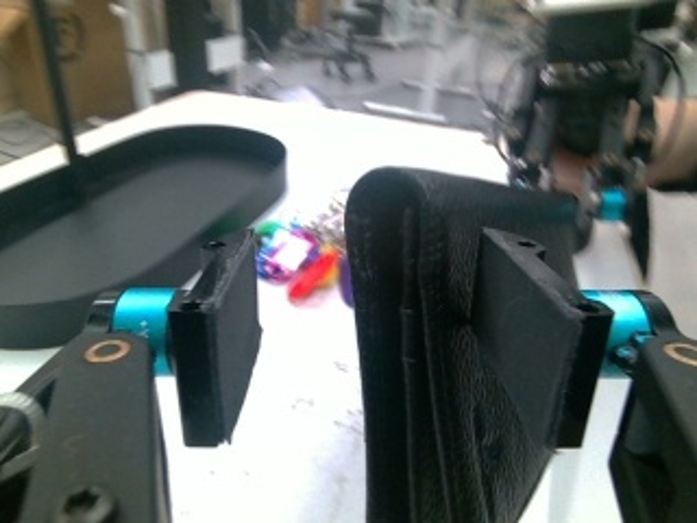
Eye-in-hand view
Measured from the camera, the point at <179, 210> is 373 mm away.
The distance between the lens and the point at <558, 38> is 248 mm.
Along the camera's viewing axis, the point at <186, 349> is 77 mm out.
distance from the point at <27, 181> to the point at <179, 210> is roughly 109 mm
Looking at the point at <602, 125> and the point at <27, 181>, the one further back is the point at <27, 181>.
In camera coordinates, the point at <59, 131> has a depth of 338 mm.
